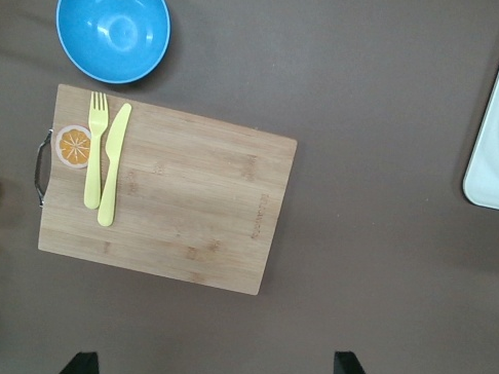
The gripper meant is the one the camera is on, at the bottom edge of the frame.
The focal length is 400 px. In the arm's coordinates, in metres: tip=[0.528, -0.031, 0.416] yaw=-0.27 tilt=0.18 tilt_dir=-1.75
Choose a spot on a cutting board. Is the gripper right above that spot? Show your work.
Cutting board: pixel (203, 180)
Going straight down, the gripper lands at: (230, 178)
Offset right in the image: about -0.037 m
Offset up in the image: about -0.003 m
Image right, in the arm's axes = (cos(yaw), sin(yaw)) = (cos(-0.27), sin(-0.27)) = (0.964, -0.267)
Image up, in the arm's axes = (-sin(yaw), cos(yaw)) = (0.267, 0.964)
Move = offset right * image right + offset up * image up = -0.037 * (0.964, -0.267) + (-0.003) * (0.267, 0.964) = (-0.036, 0.007) m
Goal = tip + move = (0.528, -0.031) + (-0.036, 0.007) = (0.492, -0.024) m
Length of the move = sqrt((-0.036)^2 + 0.007^2) = 0.037 m
Lined up (within 0.02 m)? 0.037 >= 0.02, so no
